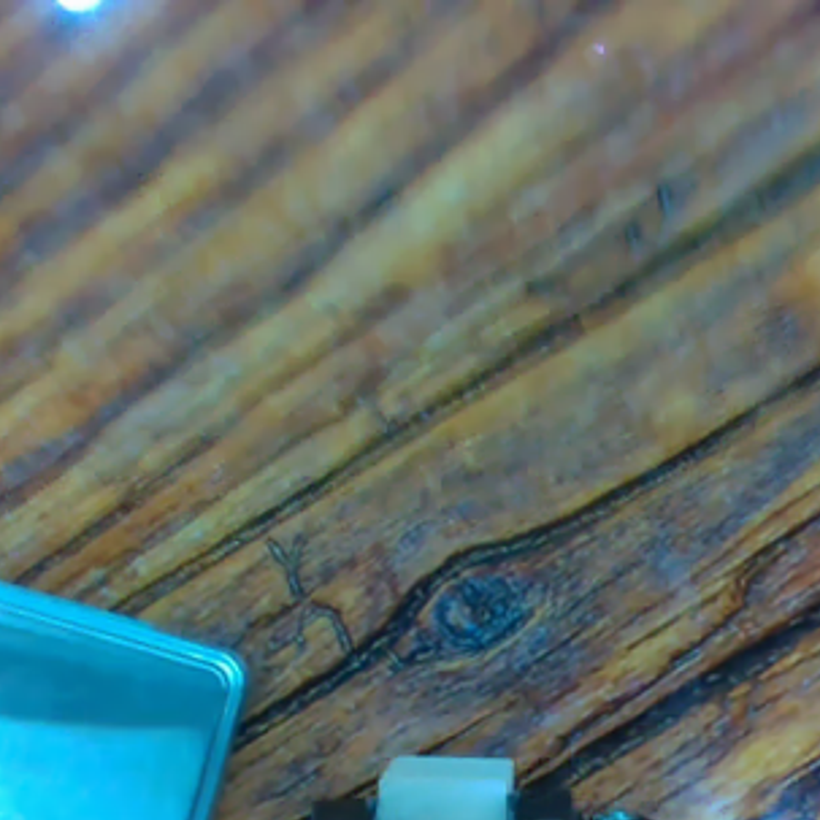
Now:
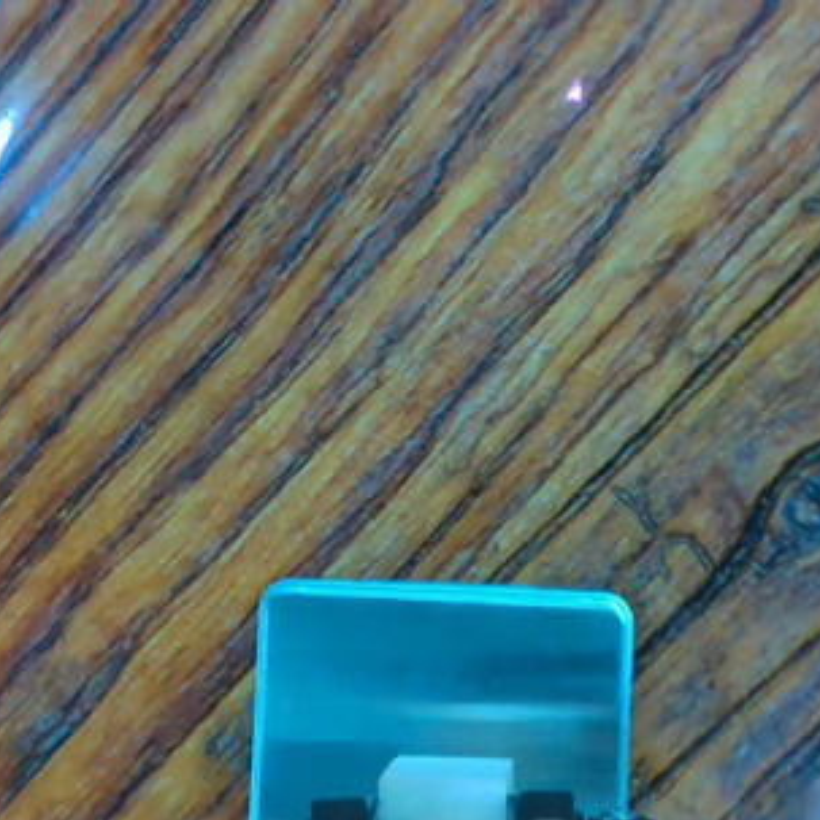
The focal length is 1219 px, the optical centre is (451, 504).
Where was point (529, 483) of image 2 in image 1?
[183, 512]
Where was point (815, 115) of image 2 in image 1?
[565, 190]
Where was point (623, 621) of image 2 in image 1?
[229, 683]
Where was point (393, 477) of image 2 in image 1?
[44, 471]
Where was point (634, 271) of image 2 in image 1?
[342, 313]
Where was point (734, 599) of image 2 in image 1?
[364, 687]
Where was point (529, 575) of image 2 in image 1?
[159, 611]
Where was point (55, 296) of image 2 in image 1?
out of view
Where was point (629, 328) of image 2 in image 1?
[323, 374]
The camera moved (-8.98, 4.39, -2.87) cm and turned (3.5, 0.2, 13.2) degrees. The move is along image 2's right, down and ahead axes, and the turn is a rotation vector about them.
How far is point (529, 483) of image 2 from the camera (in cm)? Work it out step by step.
In image 1: (183, 512)
Lens distortion: small
Corrected for the turn = (183, 512) rotated by (-3.5, -0.2, -13.2) degrees = (195, 648)
Disparity in x = 195 − 529 = -334 px
Pixels from centre = 195 − 451 = -256 px
Depth = (focal length × move right − pixels from centre × move ahead) / disparity = (1219 × (-8.98) − (-256) × (-2.87)) / (-334) = (-10946.62 − 734.72) / (-334) = -11681.34 / (-334) = 35.0 cm
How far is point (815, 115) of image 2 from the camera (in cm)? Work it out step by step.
In image 1: (565, 190)
Lens distortion: small
Corrected for the turn = (565, 190) rotated by (-3.5, -0.2, -13.2) degrees = (494, 251)
Disparity in x = 494 − 815 = -321 px
Pixels from centre = 494 − 451 = 43 px
Depth = (focal length × move right − pixels from centre × move ahead) / disparity = (1219 × (-8.98) − 43 × (-2.87)) / (-321) = (-10946.62 − (-123.41)) / (-321) = -10823.21 / (-321) = 33.7 cm
